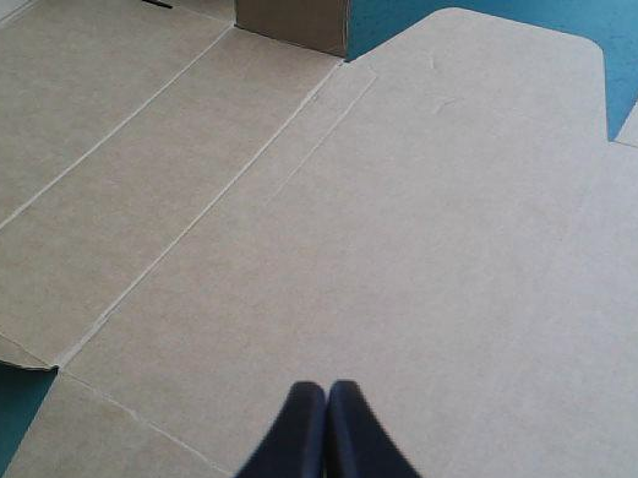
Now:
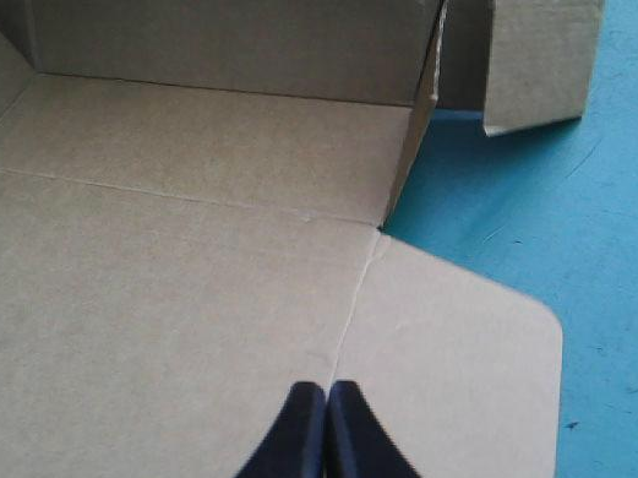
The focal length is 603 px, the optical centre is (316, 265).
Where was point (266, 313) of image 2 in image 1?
[264, 312]
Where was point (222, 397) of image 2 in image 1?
[219, 396]
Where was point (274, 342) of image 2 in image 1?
[273, 342]
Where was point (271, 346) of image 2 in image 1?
[269, 345]
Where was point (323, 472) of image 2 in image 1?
on the gripper
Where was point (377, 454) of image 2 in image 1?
on the gripper
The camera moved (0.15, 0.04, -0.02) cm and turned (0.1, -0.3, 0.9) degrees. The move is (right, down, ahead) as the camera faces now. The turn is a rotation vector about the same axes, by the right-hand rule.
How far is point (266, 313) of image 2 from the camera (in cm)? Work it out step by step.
Match in image 1: (264, 312)
Lens distortion: small
Corrected for the turn = (264, 312) rotated by (-0.1, 0.3, -0.9) degrees = (268, 314)
Disparity in x = 268 - 266 = 2 px, too small to triangulate
Depth by eye ≈ 31.1 cm
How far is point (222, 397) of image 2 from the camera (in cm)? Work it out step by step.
Match in image 1: (219, 396)
Lens distortion: small
Corrected for the turn = (219, 396) rotated by (-0.1, 0.3, -0.9) degrees = (224, 398)
Disparity in x = 224 - 222 = 2 px, too small to triangulate
Depth by eye ≈ 28.5 cm
